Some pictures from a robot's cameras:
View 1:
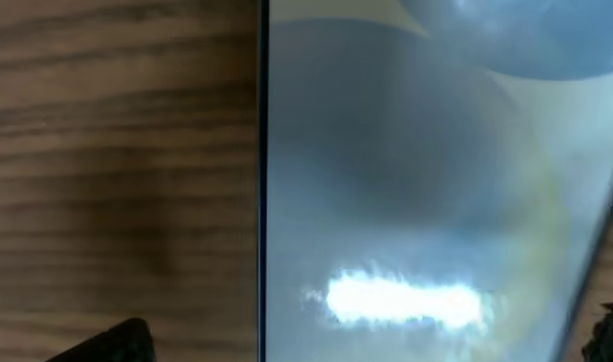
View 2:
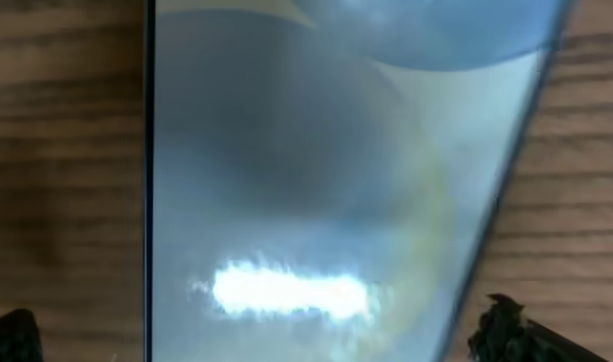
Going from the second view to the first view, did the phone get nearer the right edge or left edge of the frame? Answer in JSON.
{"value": "right edge"}

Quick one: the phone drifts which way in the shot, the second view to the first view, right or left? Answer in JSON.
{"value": "right"}

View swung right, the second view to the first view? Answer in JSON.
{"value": "no"}

